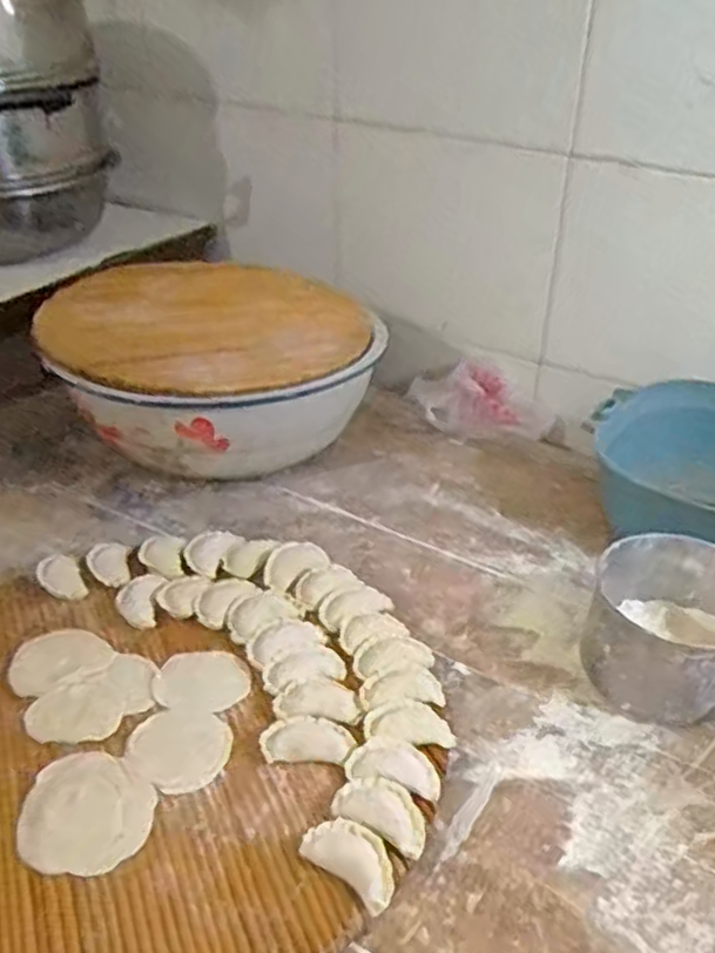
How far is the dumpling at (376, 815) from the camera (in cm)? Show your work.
Edges: (336, 791), (425, 846)
Real size: about 7.1 cm
Size in the image = sqrt((425 - 336)^2 + (846 - 791)^2) = 105 px
Focal length: about 810 px
Depth = focal length * real size / size in the image = 810 * 7.1 / 105 = 54.8 cm
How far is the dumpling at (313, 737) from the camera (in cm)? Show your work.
Edges: (258, 741), (355, 742)
Real size: about 7.3 cm
Size in the image = sqrt((355 - 258)^2 + (742 - 741)^2) = 97 px
Depth = focal length * real size / size in the image = 810 * 7.3 / 97 = 61.0 cm
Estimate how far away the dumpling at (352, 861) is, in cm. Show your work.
Edges: (309, 829), (392, 898)
Real size: about 7.2 cm
Size in the image = sqrt((392 - 309)^2 + (898 - 829)^2) = 108 px
Depth = focal length * real size / size in the image = 810 * 7.2 / 108 = 54.0 cm
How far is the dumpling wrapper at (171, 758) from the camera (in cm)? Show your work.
Edges: (124, 753), (231, 753)
Real size: about 7.9 cm
Size in the image = 231 - 124 = 107 px
Depth = focal length * real size / size in the image = 810 * 7.9 / 107 = 59.8 cm
